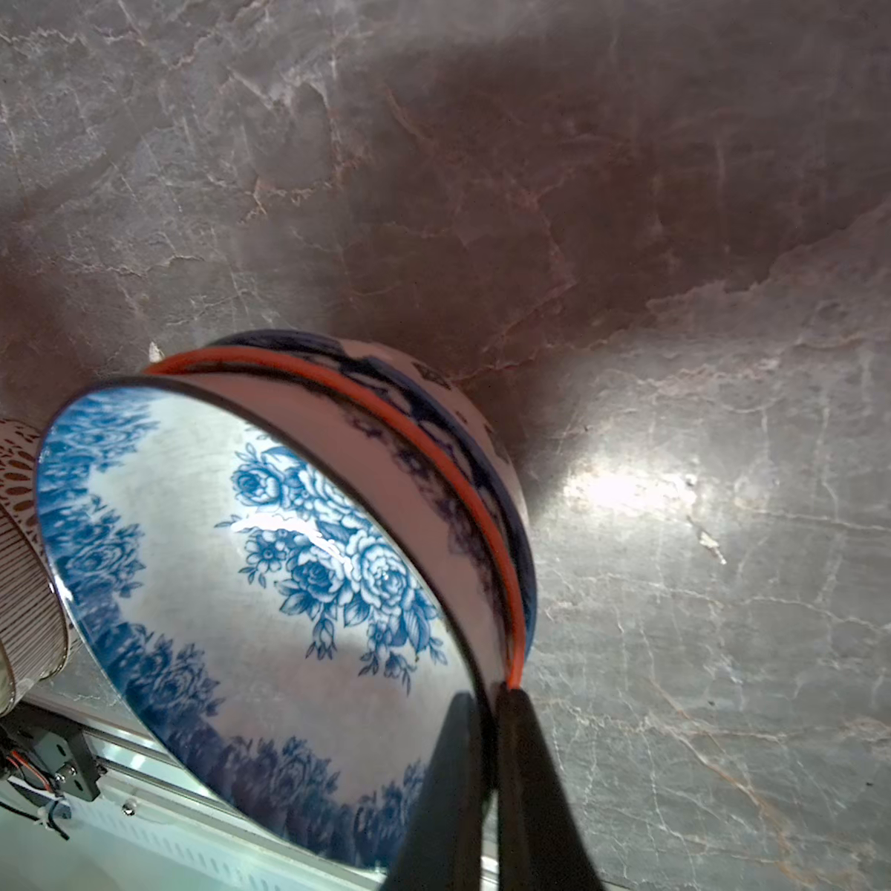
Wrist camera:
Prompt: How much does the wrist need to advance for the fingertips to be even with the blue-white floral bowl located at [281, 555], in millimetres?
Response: 61 mm

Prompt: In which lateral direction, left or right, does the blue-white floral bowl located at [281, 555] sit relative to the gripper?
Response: left

